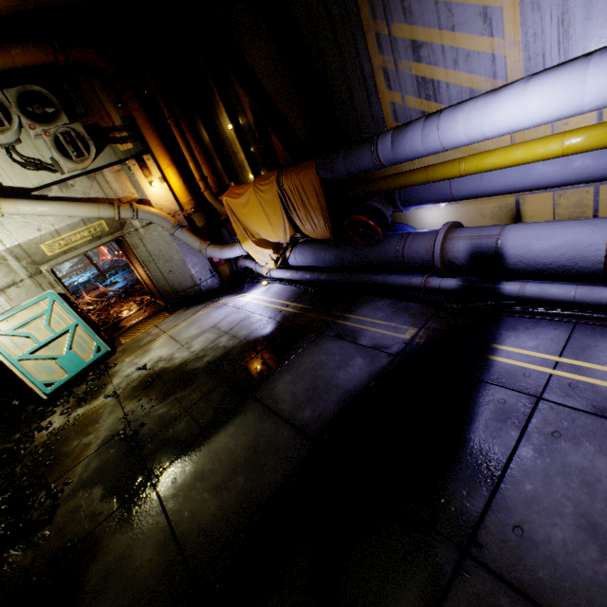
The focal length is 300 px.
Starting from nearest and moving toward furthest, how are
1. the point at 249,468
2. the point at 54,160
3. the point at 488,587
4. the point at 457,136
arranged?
the point at 488,587
the point at 249,468
the point at 457,136
the point at 54,160

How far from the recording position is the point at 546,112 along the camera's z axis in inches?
118

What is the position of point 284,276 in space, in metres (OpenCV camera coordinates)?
(-0.49, -0.68, 7.59)

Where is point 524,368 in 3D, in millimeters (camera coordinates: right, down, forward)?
(2221, 654, 3057)

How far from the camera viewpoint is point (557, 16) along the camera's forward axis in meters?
3.39

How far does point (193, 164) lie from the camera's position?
315 inches

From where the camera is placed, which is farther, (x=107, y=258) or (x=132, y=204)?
(x=107, y=258)

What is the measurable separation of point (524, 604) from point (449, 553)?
1.39 feet

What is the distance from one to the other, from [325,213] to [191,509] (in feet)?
16.4

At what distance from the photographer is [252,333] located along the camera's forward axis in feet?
19.6

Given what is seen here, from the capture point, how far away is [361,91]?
5.40 m

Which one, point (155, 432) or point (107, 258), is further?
point (107, 258)

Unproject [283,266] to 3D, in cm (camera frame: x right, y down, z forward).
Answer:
(-54, -97, 802)

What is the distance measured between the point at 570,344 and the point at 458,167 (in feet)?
8.05

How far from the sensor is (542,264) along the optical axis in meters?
3.69

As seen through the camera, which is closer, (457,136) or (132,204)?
(457,136)

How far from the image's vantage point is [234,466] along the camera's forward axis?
3.35 meters

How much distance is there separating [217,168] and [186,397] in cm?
664

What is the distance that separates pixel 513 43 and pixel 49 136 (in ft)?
28.5

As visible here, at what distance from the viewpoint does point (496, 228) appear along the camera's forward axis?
416 centimetres

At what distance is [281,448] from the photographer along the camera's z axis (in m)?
3.33

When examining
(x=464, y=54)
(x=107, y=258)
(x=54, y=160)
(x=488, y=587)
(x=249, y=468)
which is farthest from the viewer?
(x=107, y=258)

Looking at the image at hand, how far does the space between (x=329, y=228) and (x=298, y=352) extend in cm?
264
